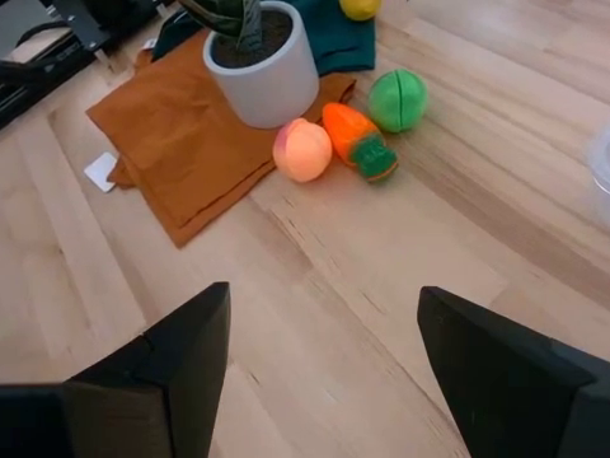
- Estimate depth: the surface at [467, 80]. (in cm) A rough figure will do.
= 38
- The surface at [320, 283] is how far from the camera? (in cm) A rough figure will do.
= 32
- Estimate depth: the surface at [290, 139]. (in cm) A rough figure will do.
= 34
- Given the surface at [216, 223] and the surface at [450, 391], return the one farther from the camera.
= surface at [216, 223]
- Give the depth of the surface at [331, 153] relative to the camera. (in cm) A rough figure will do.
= 35
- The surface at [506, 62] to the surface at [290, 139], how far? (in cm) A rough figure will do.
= 21
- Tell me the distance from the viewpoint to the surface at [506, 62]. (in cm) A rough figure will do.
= 38
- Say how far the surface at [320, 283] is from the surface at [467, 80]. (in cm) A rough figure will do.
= 23
